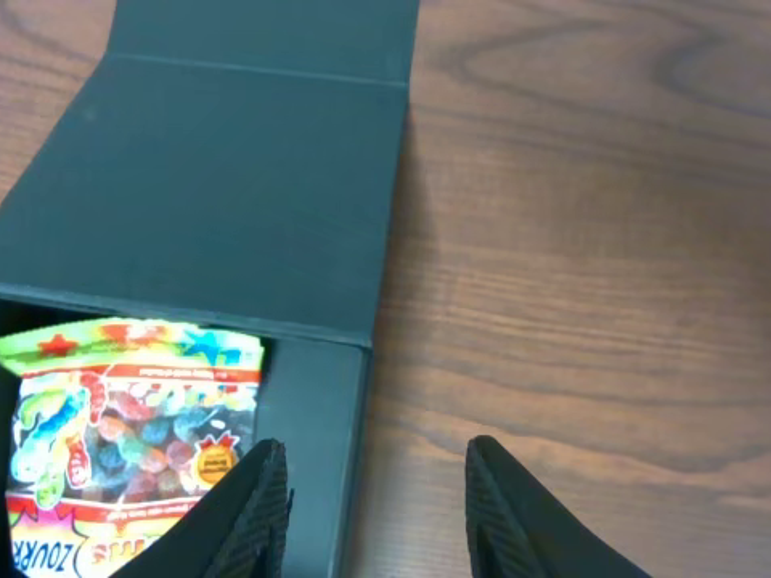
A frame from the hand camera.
If I add a logo on one half, which half keeps it off the lid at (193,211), right or left?
Right.
Would tapping the lid from the left move it closer to the middle of the image?
Yes.
